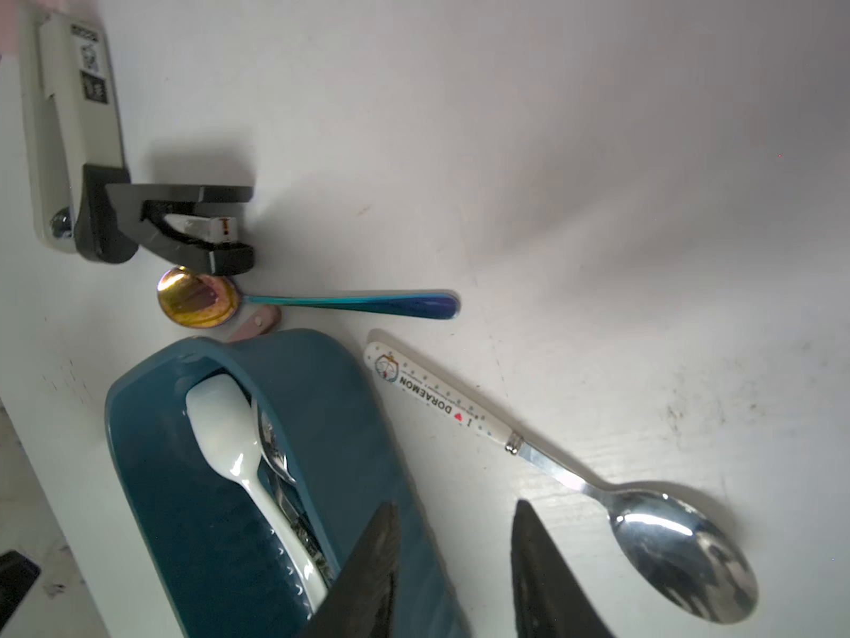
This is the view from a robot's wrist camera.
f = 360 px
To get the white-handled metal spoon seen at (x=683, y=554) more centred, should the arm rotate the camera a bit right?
Yes
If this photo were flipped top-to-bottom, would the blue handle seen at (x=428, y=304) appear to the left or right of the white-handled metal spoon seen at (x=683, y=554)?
Left
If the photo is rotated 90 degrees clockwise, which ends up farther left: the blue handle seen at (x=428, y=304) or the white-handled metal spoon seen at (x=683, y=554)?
The white-handled metal spoon
